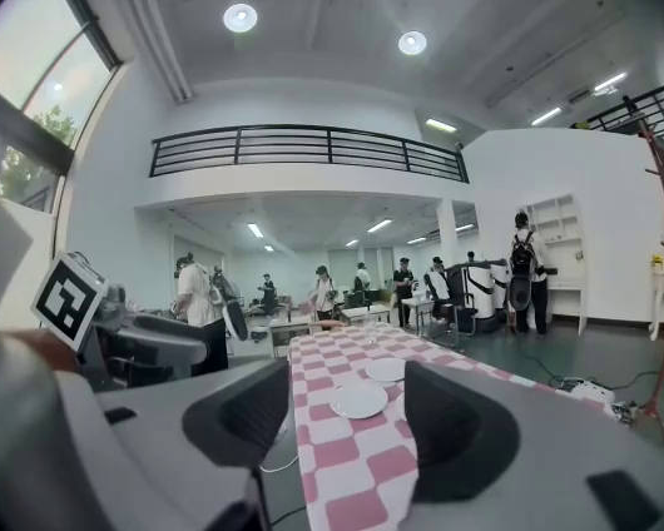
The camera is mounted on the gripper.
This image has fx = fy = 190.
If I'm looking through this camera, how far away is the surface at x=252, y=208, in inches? 146.6
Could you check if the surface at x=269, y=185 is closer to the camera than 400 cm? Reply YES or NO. YES.
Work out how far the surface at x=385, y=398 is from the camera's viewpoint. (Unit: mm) 412
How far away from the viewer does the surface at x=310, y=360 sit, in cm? 73.7
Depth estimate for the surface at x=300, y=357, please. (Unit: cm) 77.0
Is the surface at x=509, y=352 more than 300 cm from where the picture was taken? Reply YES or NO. NO.
